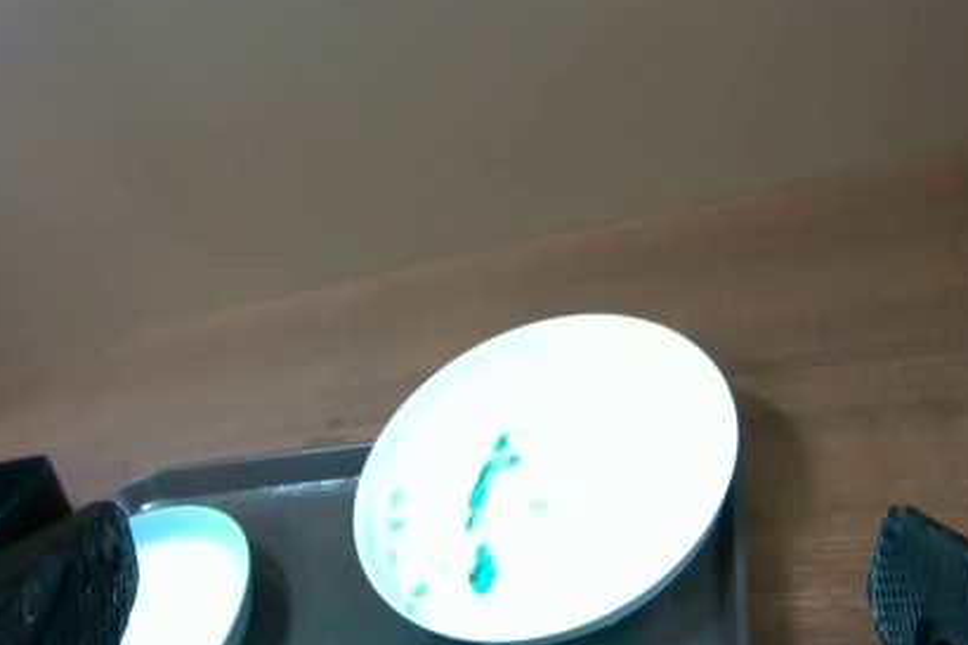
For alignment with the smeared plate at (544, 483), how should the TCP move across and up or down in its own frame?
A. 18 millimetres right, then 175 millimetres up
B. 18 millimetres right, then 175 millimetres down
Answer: B
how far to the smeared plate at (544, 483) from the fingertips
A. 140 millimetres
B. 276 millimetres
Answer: B
